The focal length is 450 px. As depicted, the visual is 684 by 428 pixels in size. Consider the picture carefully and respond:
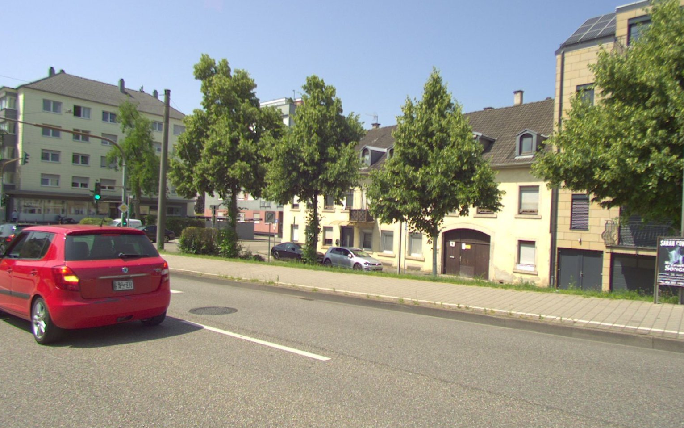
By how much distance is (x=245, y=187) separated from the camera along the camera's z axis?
23.8 meters

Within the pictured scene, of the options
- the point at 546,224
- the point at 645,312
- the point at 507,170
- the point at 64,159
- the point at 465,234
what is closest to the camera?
the point at 645,312

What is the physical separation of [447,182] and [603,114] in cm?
473

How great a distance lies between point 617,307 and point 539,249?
1628cm

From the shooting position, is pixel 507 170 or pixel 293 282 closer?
pixel 293 282

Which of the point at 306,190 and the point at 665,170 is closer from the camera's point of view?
the point at 665,170

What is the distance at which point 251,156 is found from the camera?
2454 cm

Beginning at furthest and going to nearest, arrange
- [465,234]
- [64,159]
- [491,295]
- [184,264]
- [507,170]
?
[64,159], [465,234], [507,170], [491,295], [184,264]

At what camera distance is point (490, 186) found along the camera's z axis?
14208 mm

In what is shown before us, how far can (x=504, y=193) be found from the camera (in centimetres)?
1457

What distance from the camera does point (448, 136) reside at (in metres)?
15.7

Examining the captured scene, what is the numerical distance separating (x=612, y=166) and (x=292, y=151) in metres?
12.9

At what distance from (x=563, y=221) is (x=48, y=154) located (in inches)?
2149

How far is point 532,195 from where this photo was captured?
24217 millimetres

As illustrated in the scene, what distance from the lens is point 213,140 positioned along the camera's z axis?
24416mm

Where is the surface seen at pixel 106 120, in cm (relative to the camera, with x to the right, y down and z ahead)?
(-3223, -1235, 5969)

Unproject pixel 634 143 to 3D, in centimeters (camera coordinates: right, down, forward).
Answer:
(697, -163, 1090)

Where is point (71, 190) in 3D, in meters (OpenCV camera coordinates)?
(-33.19, -2.78, 53.50)

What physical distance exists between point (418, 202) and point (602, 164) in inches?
217

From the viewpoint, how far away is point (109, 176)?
186 feet

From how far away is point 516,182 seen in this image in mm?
24615

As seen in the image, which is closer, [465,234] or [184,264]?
[184,264]

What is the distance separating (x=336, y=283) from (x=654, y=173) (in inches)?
312
